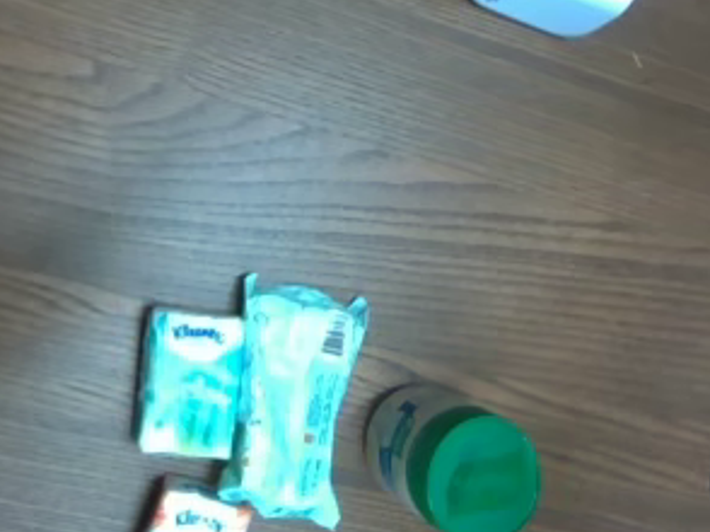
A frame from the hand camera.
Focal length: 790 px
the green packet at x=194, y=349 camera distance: 16.5 in.
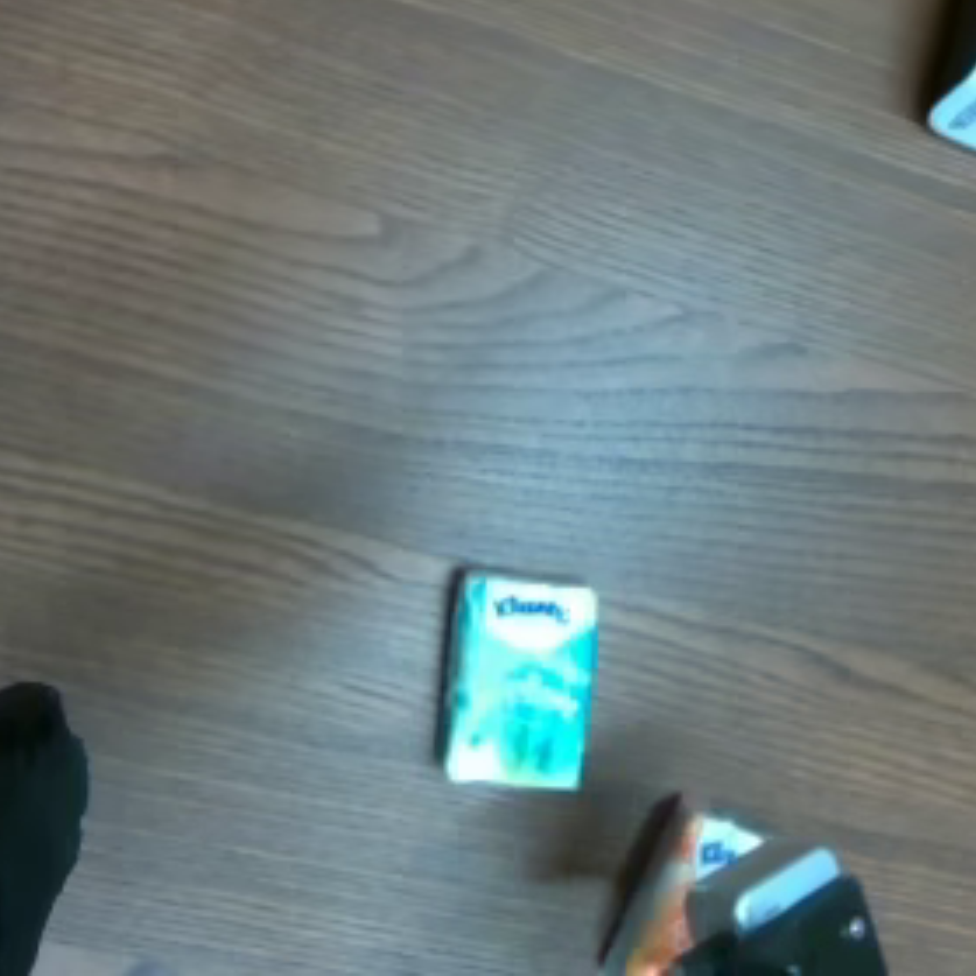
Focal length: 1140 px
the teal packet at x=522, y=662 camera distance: 16.5 in.
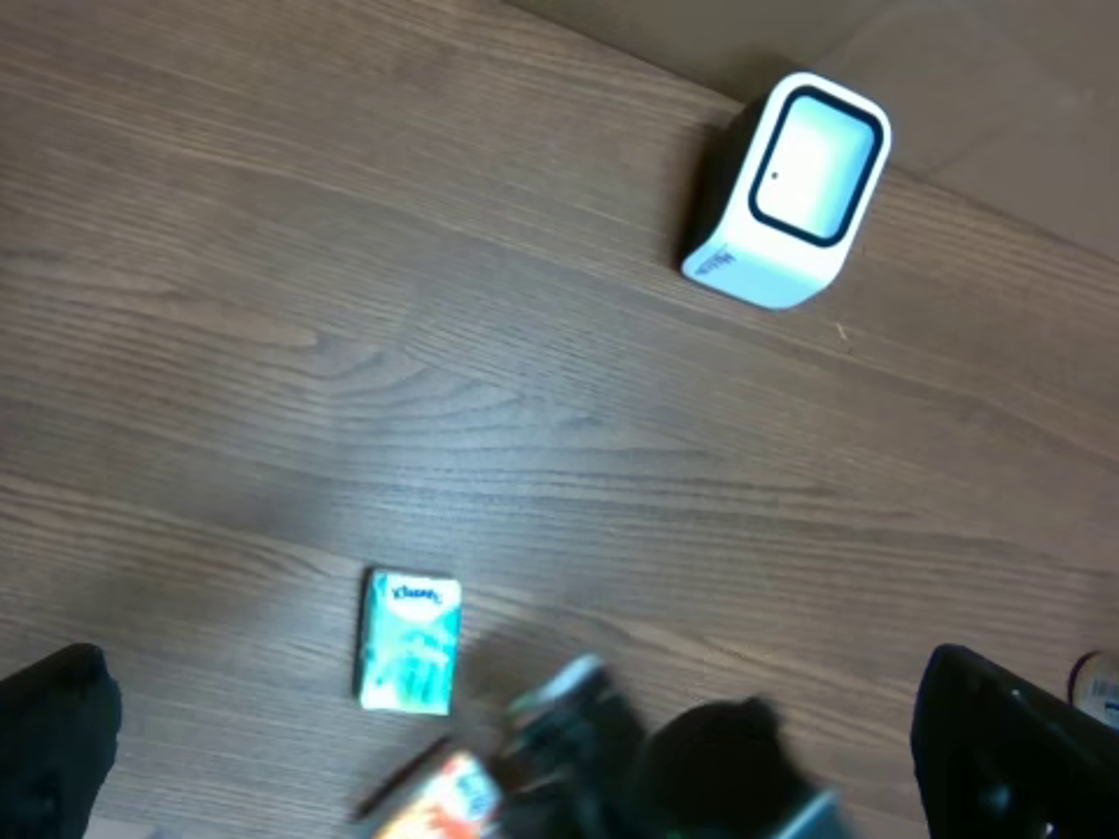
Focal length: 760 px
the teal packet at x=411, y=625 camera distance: 16.5 in.
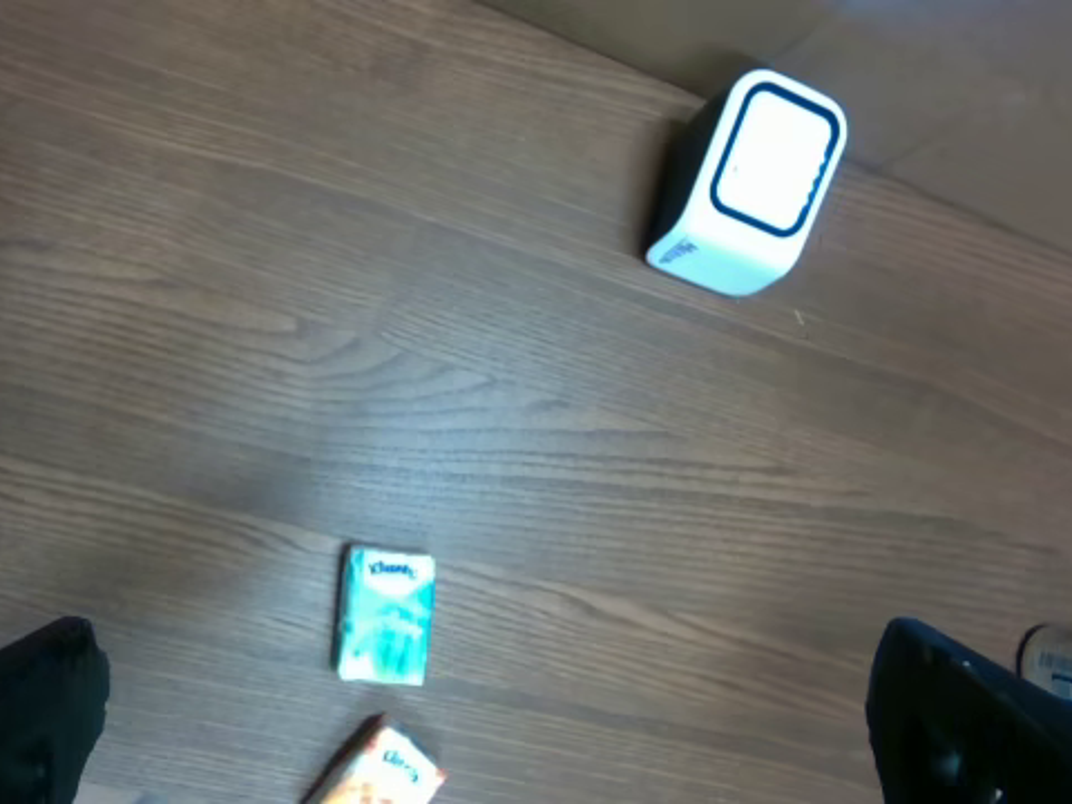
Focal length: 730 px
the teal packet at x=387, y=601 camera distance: 16.5 in.
